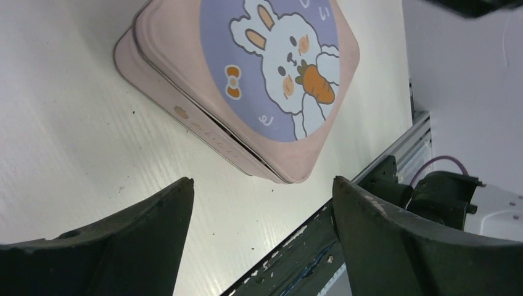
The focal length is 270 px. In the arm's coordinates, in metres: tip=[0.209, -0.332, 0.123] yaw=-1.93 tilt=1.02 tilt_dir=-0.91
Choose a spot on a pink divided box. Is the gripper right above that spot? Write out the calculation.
Pink divided box: at (244, 64)
Where the gripper would land: (179, 163)
Offset right in the picture: about 0.024 m
Offset up in the picture: about 0.077 m
Picture right, in the arm's axes = (cos(yaw), sin(yaw)) = (cos(-1.93), sin(-1.93)) = (-0.352, -0.936)
Picture up, in the arm's axes = (-sin(yaw), cos(yaw)) = (0.936, -0.352)
Move = offset right * picture right + offset up * picture up = 0.024 * (-0.352, -0.936) + 0.077 * (0.936, -0.352) = (0.064, -0.050) m
Target = tip + move = (0.209, -0.332) + (0.064, -0.050) = (0.273, -0.382) m
Distance to move = sqrt(0.064^2 + (-0.050)^2) = 0.081 m
Lined up (within 0.02 m)? 0.081 >= 0.02, so no
